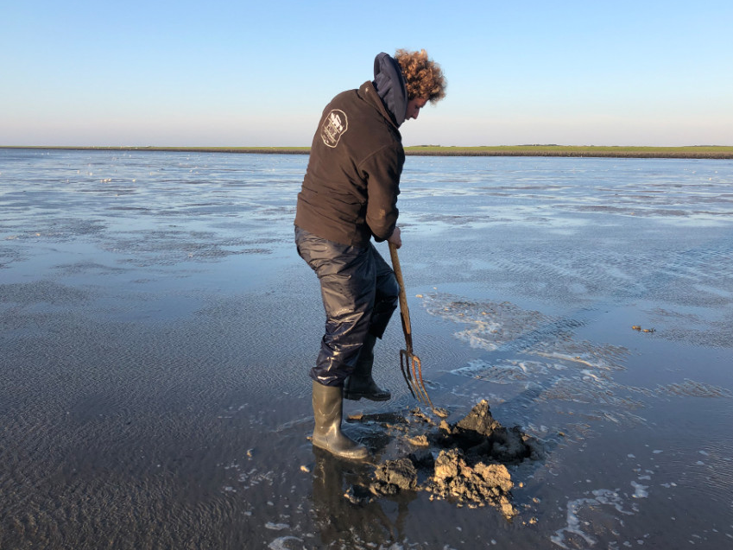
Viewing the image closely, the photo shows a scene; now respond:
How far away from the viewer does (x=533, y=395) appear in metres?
3.88

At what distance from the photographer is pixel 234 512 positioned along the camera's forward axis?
258cm

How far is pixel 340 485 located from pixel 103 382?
6.34 feet

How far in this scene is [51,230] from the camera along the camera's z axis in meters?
10.3

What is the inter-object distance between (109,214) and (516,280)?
956cm

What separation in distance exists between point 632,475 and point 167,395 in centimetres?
268

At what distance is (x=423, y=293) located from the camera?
6.47 meters

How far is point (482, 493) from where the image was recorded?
2.73 meters

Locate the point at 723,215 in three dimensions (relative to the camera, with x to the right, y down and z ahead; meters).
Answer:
(8.27, -1.38, 13.91)

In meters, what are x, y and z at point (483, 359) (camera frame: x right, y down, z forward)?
(0.87, 0.63, 4.49)

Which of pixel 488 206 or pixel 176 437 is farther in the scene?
pixel 488 206

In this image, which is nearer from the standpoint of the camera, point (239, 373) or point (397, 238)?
point (397, 238)

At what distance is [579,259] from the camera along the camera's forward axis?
8.61 metres

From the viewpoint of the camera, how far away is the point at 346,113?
9.77 feet

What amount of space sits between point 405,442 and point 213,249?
6.22m

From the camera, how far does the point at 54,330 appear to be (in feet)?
16.1

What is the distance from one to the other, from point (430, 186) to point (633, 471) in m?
23.2

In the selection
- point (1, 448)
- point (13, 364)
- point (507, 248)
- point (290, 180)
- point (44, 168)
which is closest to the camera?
point (1, 448)

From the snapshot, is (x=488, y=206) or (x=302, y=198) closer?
(x=302, y=198)

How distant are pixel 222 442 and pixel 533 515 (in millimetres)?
1599

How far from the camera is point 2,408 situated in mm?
3446

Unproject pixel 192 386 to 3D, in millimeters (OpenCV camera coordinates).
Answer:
(-1130, 721, 3893)

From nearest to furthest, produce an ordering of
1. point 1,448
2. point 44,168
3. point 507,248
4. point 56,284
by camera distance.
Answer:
1. point 1,448
2. point 56,284
3. point 507,248
4. point 44,168
